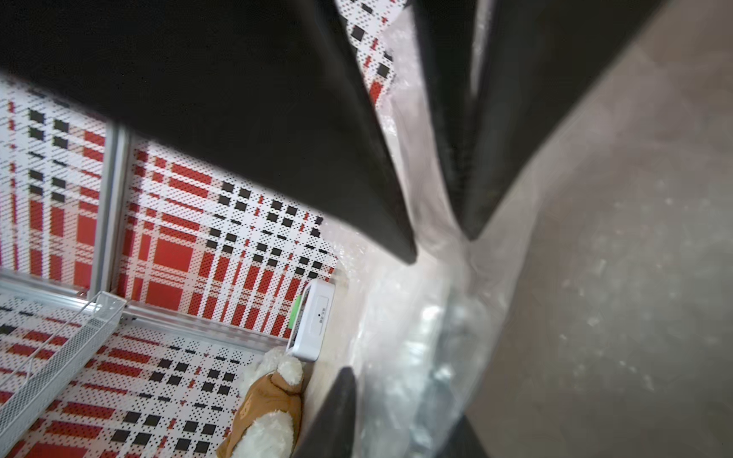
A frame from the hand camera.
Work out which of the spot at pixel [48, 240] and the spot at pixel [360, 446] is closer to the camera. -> the spot at pixel [360, 446]
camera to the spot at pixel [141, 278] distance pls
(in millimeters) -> 705 mm
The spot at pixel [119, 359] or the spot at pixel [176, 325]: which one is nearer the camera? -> the spot at pixel [119, 359]
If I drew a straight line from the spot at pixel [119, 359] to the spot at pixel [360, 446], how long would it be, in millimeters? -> 765 mm
